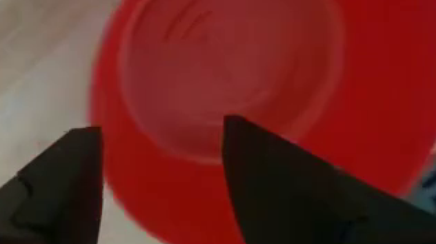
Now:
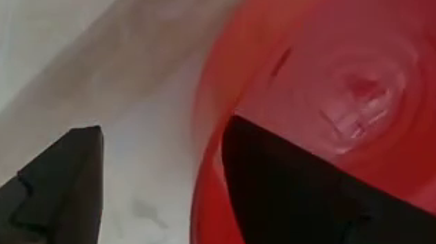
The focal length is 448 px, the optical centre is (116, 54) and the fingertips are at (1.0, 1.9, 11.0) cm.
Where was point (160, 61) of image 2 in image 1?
[54, 28]
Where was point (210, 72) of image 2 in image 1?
[95, 37]
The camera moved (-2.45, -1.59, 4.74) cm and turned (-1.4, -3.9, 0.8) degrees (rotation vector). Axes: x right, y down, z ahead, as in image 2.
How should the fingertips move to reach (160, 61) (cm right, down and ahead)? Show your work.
Match in image 1: (54, 28)
Lens distortion: small
Corrected for the turn = (54, 28) rotated by (1.4, 3.9, -0.8) degrees = (84, 18)
Shift in x = 84 - 160 = -76 px
Pixels from centre = 84 - 116 = -32 px
Depth = (focal length * move right - pixels from centre * move ahead) / shift = (448 * (-2.45) - (-32) * 4.74) / (-76) = (-1097.6 - (-151.68)) / (-76) = -945.92 / (-76) = 12.4 cm
Right of the camera = (x - centre x) * depth / focal length = (160 - 116) * 12.4 / 448 = 1.2 cm
Down from the camera = (y - centre y) * depth / focal length = (61 - 54) * 12.4 / 448 = 0.2 cm
Offset = (right, down, depth) - fingertips = (1.2, 0.2, 12.4) - (1.0, 1.9, 11.0) = (0.2, -1.7, 1.4) cm
If I closed now, would that point be between the fingertips? no
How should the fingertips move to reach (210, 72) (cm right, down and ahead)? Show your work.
Match in image 1: (95, 37)
Lens distortion: small
Corrected for the turn = (95, 37) rotated by (1.4, 3.9, -0.8) degrees = (125, 26)
Shift in x = 125 - 210 = -85 px
Pixels from centre = 125 - 116 = 9 px
Depth = (focal length * move right - pixels from centre * move ahead) / shift = (448 * (-2.45) - 9 * 4.74) / (-85) = (-1097.6 - 42.66) / (-85) = -1140.26 / (-85) = 13.4 cm
Right of the camera = (x - centre x) * depth / focal length = (210 - 116) * 13.4 / 448 = 2.8 cm
Down from the camera = (y - centre y) * depth / focal length = (72 - 54) * 13.4 / 448 = 0.5 cm
Offset = (right, down, depth) - fingertips = (2.8, 0.5, 13.4) - (1.0, 1.9, 11.0) = (1.8, -1.4, 2.4) cm
If I closed now, would that point be between the fingertips? no
